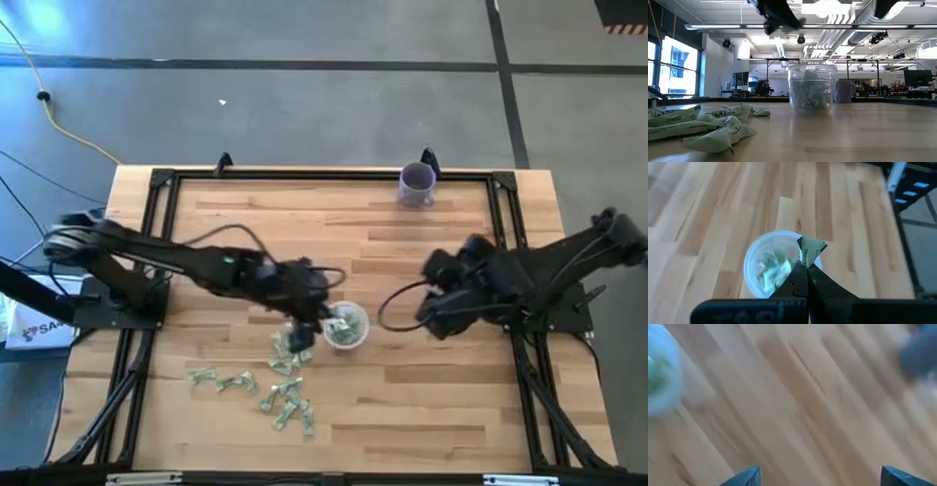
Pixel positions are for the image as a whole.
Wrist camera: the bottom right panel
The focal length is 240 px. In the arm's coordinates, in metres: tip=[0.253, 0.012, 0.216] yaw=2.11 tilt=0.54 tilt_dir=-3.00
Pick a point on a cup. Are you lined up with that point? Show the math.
Cup: at (925, 351)
Where the gripper would land: (771, 469)
Offset right in the image ≈ 0.221 m
Offset up in the image ≈ 0.174 m
Image right, in the arm's axes = (cos(yaw), sin(yaw)) = (cos(2.11), sin(2.11)) = (-0.513, 0.858)
Image up, in the arm's axes = (-sin(yaw), cos(yaw)) = (-0.858, -0.513)
Move = offset right × image right + offset up × image up = 0.221 × (-0.513, 0.858) + 0.174 × (-0.858, -0.513) = (-0.263, 0.100) m
Goal = tip + move = (0.253, 0.012) + (-0.263, 0.100) = (-0.010, 0.112) m
Distance to move = √((-0.263)² + 0.100²) = 0.281 m
Lined up (within 0.02 m)? 0.281 ≥ 0.02, so no
